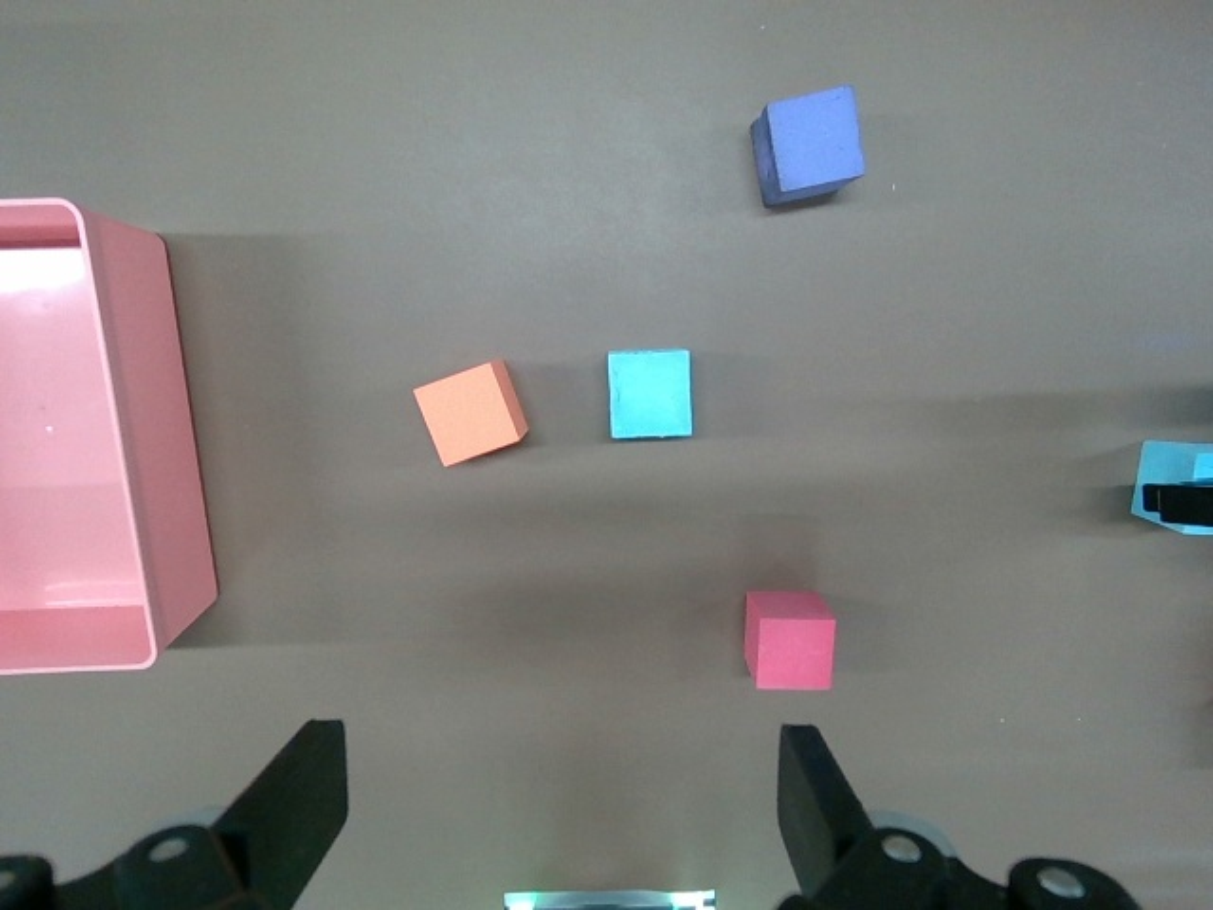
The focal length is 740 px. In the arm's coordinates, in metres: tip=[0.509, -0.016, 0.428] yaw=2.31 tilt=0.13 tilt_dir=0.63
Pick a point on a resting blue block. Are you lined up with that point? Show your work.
Resting blue block: at (649, 393)
Where the gripper would land: (607, 423)
Error right in the image ≈ 0.032 m
Error up in the image ≈ 0.030 m
Image right, in the arm's axes = (cos(yaw), sin(yaw)) = (cos(2.31), sin(2.31)) = (-0.674, 0.739)
Image up, in the arm's axes = (-sin(yaw), cos(yaw)) = (-0.739, -0.674)
Move = error right × image right + error up × image up = 0.032 × (-0.674, 0.739) + 0.030 × (-0.739, -0.674) = (-0.044, 0.003) m
New position = tip + move = (0.509, -0.016) + (-0.044, 0.003) = (0.465, -0.013) m
Distance to move = √((-0.044)² + 0.003²) = 0.044 m
Lined up (within 0.02 m)? 0.044 ≥ 0.02, so no
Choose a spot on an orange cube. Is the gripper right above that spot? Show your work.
Orange cube: at (469, 410)
Where the gripper would land: (607, 423)
Error right in the image ≈ -0.098 m
Error up in the image ≈ 0.020 m
Image right, in the arm's axes = (cos(yaw), sin(yaw)) = (cos(2.31), sin(2.31)) = (-0.674, 0.739)
Image up, in the arm's axes = (-sin(yaw), cos(yaw)) = (-0.739, -0.674)
Move = error right × image right + error up × image up = -0.098 × (-0.674, 0.739) + 0.020 × (-0.739, -0.674) = (0.051, -0.086) m
New position = tip + move = (0.509, -0.016) + (0.051, -0.086) = (0.560, -0.102) m
Distance to move = √(0.051² + (-0.086)²) = 0.100 m
Lined up (within 0.02 m)? 0.100 ≥ 0.02, so no
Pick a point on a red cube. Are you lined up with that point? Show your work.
Red cube: at (791, 639)
Where the gripper would land: (607, 423)
Error right in the image ≈ 0.138 m
Error up in the image ≈ -0.159 m
Image right, in the arm's axes = (cos(yaw), sin(yaw)) = (cos(2.31), sin(2.31)) = (-0.674, 0.739)
Image up, in the arm's axes = (-sin(yaw), cos(yaw)) = (-0.739, -0.674)
Move = error right × image right + error up × image up = 0.138 × (-0.674, 0.739) + (-0.159) × (-0.739, -0.674) = (0.024, 0.209) m
New position = tip + move = (0.509, -0.016) + (0.024, 0.209) = (0.533, 0.193) m
Distance to move = √(0.024² + 0.209²) = 0.210 m
Lined up (within 0.02 m)? 0.210 ≥ 0.02, so no
